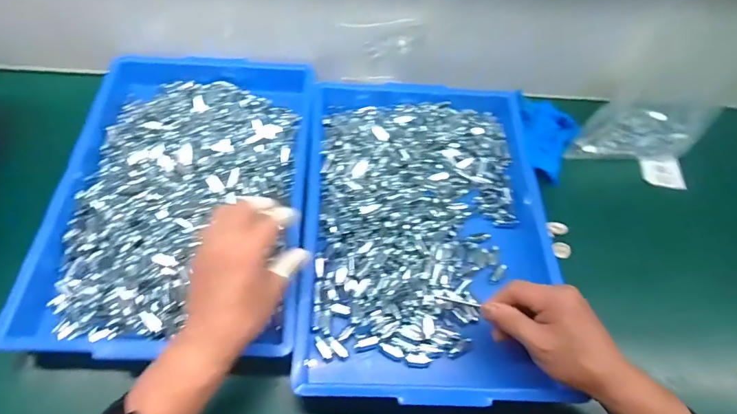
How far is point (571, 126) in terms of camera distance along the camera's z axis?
2.116ft

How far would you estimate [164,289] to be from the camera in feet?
1.40

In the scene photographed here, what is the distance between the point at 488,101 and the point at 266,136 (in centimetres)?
31.8

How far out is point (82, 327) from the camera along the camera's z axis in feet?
1.37

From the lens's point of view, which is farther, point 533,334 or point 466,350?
point 466,350

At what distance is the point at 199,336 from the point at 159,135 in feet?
1.04

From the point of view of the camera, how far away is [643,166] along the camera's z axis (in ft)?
2.12

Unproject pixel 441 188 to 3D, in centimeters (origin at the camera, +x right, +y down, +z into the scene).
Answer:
(9.1, -2.3, 54.9)

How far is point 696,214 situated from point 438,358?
2.523 ft

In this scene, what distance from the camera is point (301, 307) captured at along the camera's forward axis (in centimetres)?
44.2

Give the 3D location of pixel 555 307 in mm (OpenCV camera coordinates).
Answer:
(166, 91, 386)

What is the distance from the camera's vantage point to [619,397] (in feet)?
1.20

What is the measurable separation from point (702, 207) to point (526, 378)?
2.339 ft

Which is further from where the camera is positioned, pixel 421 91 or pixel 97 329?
pixel 421 91

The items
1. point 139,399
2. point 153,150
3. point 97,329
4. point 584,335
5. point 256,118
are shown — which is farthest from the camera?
point 256,118

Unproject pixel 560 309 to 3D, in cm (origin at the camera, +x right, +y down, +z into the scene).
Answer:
(16.9, 9.1, 38.4)

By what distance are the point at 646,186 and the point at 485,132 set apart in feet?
0.83

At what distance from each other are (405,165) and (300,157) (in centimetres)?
13.6

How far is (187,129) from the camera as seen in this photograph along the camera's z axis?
0.55m

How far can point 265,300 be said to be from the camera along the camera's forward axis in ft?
1.21

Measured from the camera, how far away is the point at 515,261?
524 millimetres

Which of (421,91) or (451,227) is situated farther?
(421,91)

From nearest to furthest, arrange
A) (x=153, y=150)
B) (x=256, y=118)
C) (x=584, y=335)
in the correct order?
(x=584, y=335), (x=153, y=150), (x=256, y=118)
